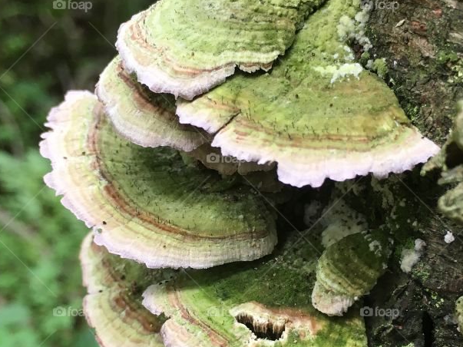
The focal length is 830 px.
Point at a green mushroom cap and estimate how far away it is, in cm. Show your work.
Location: (313, 108)
Opposite edges: (180, 104), (438, 147)
Span in pixels = √((438 - 180)² + (147 - 104)²) = 262 px
Real span ≈ 6.0 cm
Depth = focal length · real span / span in pixels = 830 · 6.0 / 262 = 19.0 cm
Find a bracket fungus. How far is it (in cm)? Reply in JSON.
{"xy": [234, 302], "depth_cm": 21.5}
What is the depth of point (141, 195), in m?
0.224
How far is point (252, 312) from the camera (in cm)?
21.0
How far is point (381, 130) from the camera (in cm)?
18.9
